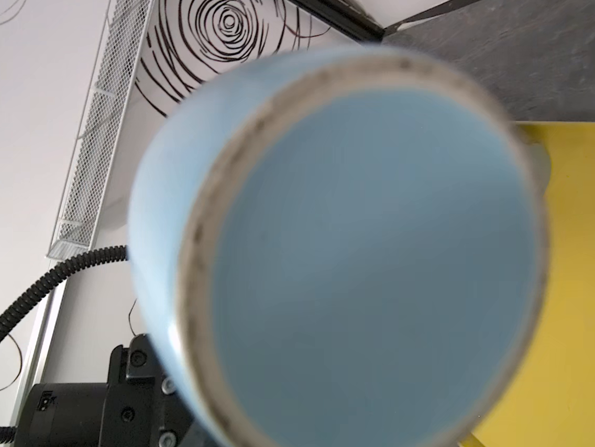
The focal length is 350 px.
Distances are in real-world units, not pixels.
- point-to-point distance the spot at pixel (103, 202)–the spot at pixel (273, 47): 0.371 m.
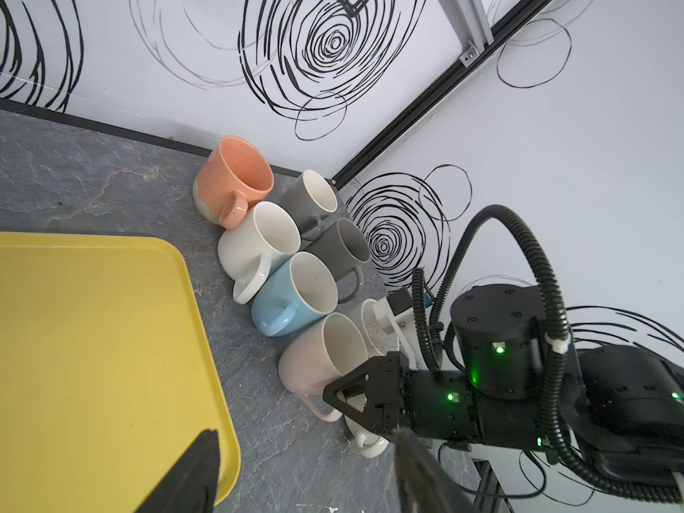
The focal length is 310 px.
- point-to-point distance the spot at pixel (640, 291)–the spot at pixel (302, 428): 0.615 m.
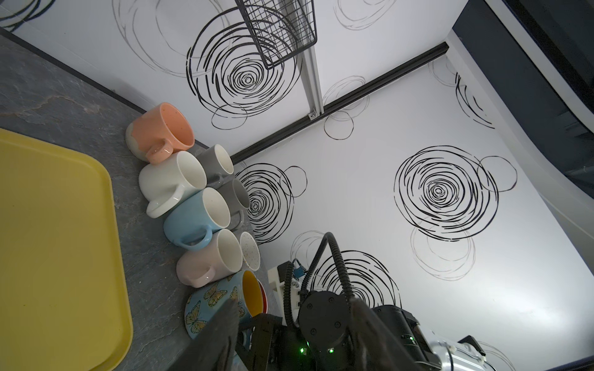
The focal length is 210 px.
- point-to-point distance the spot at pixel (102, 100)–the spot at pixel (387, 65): 0.840 m.
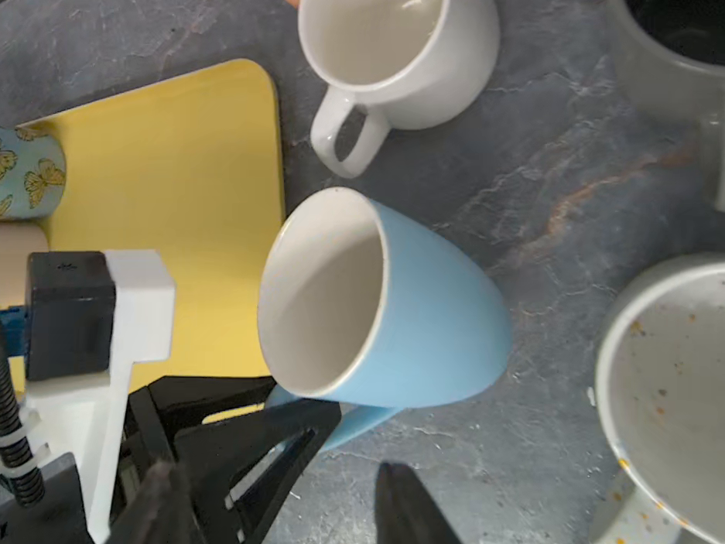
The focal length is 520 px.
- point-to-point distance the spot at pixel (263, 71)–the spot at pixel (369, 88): 0.141 m.
